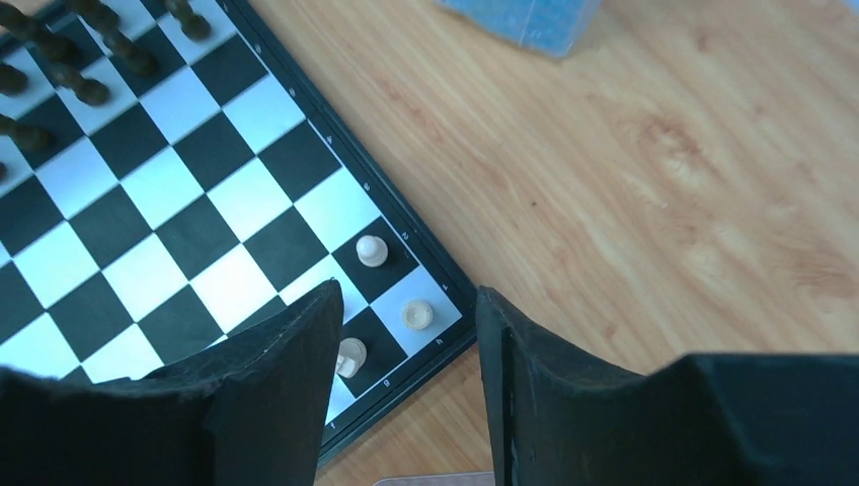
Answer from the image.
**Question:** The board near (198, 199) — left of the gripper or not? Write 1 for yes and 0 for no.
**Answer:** 1

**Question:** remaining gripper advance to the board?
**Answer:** 9.2 cm

